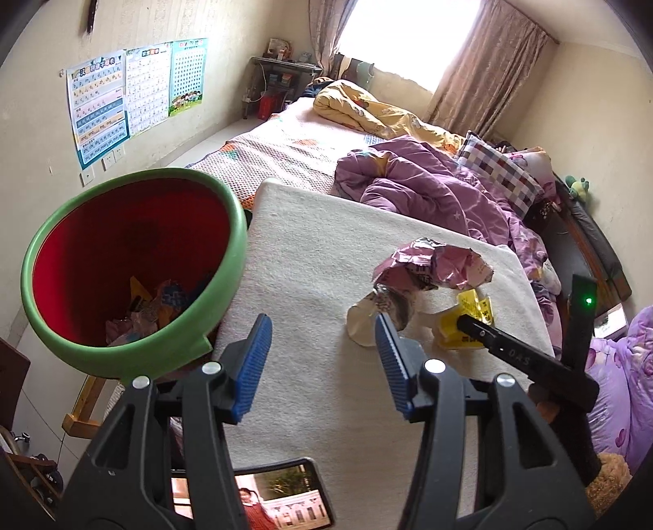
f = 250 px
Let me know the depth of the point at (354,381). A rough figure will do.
8 inches
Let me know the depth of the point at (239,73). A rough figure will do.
73 inches
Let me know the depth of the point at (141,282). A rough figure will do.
12 inches
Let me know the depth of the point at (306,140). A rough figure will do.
49 inches
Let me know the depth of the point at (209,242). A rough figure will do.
11 inches
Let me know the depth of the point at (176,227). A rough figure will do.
11 inches
